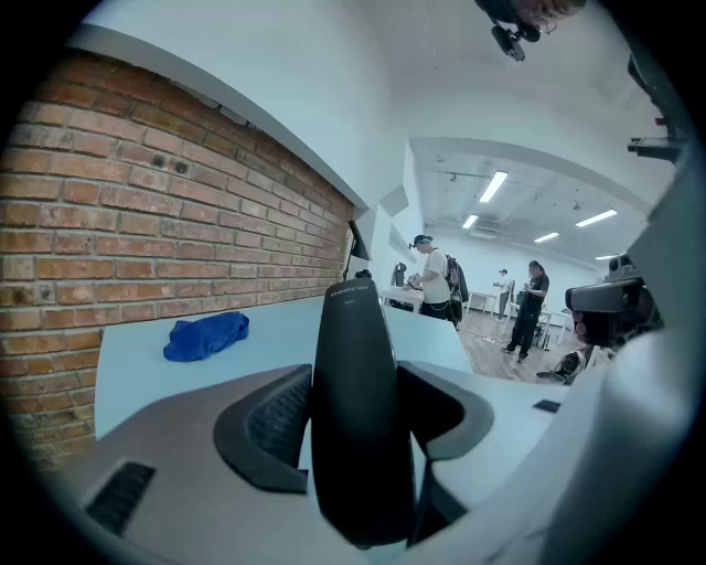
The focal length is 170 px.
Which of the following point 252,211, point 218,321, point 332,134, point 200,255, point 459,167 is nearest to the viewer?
point 218,321

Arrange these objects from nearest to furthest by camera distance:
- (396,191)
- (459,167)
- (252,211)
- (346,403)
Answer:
1. (346,403)
2. (252,211)
3. (396,191)
4. (459,167)

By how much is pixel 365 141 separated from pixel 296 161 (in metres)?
0.545

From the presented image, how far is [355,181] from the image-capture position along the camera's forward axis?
0.905 meters

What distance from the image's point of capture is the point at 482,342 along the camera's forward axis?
2.586 metres

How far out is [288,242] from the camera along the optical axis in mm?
737

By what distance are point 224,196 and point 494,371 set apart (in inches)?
120.02

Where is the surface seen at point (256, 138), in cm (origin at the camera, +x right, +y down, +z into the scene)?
(-35.8, -52.9, 45.4)

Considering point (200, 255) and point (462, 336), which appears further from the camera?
point (462, 336)

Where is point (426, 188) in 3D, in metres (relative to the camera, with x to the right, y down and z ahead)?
(1.945, -2.456, 3.874)

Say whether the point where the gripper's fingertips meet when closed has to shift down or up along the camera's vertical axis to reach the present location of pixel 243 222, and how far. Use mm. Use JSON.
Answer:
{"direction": "up", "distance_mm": 264}

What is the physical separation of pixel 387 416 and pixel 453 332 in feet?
2.753

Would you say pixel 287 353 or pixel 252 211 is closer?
pixel 287 353

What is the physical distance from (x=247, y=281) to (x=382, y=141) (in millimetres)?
1392

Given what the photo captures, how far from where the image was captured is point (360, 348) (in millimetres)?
105

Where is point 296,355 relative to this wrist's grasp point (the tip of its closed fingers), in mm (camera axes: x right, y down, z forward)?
(-146, 130, 263)

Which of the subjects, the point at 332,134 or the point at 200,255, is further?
the point at 332,134

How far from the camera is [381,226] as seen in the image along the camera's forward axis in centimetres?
129.9

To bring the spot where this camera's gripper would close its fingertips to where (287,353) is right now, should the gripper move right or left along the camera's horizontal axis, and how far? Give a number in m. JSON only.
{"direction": "left", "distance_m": 0.169}

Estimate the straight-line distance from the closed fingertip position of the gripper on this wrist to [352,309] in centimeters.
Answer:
3.5

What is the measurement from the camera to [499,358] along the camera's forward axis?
202.4 cm

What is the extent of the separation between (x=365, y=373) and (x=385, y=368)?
0.044ft

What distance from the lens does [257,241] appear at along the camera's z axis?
0.591 meters

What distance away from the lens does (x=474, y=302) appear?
5.080m

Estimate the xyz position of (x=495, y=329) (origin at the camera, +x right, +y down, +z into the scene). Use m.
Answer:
(3.624, 1.239, 3.374)

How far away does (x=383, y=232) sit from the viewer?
1.367 m

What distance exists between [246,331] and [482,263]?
6649mm
